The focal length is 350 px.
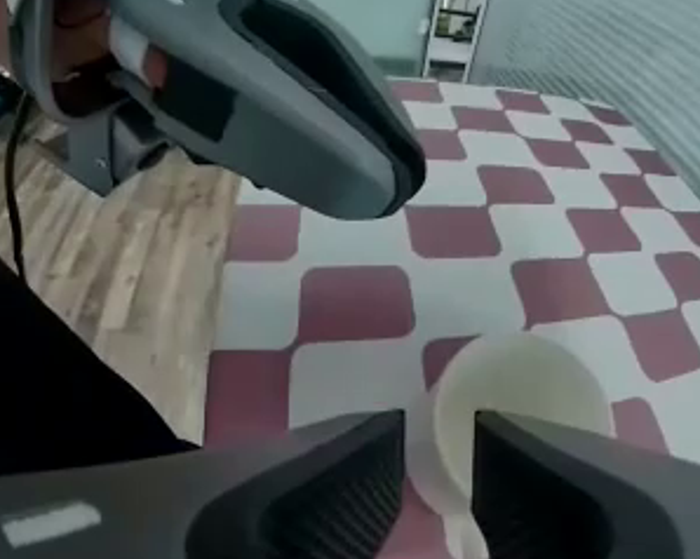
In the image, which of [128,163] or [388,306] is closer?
[128,163]

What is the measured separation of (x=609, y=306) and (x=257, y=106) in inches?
12.05

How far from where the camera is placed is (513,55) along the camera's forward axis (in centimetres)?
87.8

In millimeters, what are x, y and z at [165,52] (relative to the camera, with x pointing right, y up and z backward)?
(-56, 63, -90)

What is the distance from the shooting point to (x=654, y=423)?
0.639 ft

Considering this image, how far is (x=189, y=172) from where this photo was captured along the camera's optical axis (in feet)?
5.157

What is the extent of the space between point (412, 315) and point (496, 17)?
3.995 ft

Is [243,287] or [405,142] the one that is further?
[243,287]

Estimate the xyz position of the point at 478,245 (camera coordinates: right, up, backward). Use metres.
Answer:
(0.112, 0.030, -0.299)

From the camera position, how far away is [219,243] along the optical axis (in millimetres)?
1363

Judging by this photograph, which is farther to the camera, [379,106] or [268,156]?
[379,106]

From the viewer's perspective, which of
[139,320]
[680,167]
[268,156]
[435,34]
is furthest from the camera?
[435,34]

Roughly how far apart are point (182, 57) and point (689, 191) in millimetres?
581

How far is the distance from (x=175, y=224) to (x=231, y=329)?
132.9cm

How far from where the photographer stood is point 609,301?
0.257 metres

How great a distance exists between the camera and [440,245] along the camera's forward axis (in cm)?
30.1

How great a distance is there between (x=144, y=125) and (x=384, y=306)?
0.635 ft

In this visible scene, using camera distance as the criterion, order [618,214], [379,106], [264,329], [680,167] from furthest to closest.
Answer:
1. [680,167]
2. [618,214]
3. [264,329]
4. [379,106]

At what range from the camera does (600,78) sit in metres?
0.536

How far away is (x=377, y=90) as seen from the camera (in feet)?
0.422

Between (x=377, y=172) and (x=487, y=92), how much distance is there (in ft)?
1.589

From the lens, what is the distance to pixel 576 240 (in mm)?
298

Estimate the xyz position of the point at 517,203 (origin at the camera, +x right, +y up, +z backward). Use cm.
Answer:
(16.9, 7.8, -32.9)
